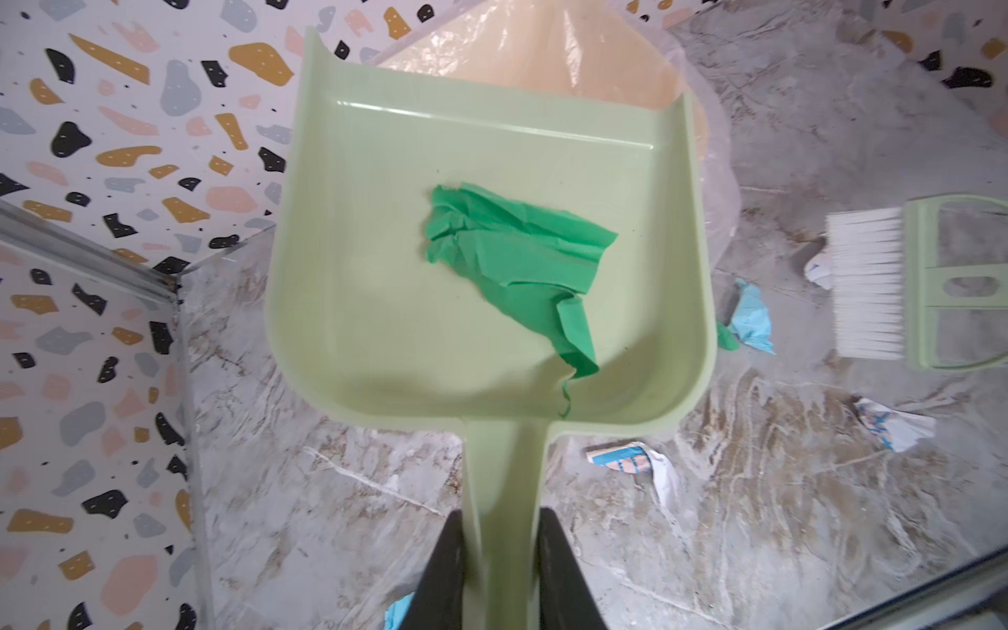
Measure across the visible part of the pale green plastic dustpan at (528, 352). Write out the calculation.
Actual size ≈ 11.6 cm
Edge pixels: (267, 312), (708, 380)
Apparent size = √((708 − 267)² + (380 − 312)²) = 446 px
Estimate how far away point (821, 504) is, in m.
0.358
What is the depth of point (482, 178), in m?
0.126
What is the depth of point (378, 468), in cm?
44.4
